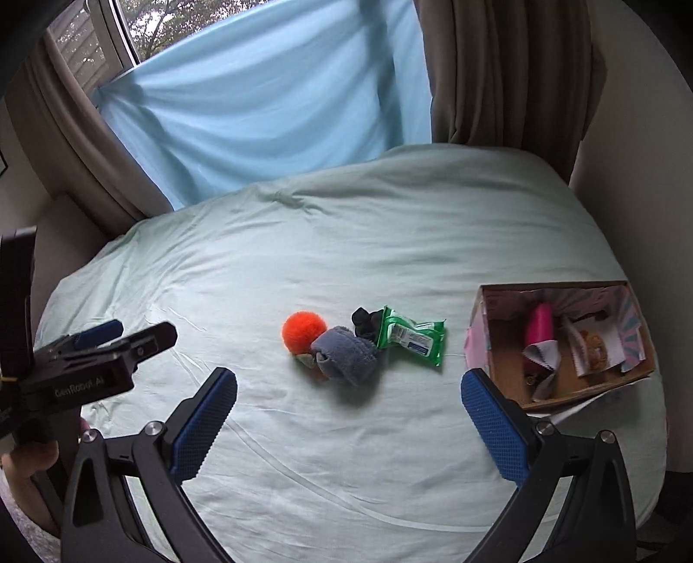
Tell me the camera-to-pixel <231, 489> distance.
Close to 32.8 centimetres.
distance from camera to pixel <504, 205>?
Around 51.9 centimetres.
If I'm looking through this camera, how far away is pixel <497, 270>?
Its depth is about 44.6 centimetres.
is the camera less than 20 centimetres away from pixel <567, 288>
Nope.
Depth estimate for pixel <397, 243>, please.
About 53.1 centimetres from the camera.
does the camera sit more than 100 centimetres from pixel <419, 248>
Nope.
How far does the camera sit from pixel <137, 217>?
88.2 centimetres from the camera.
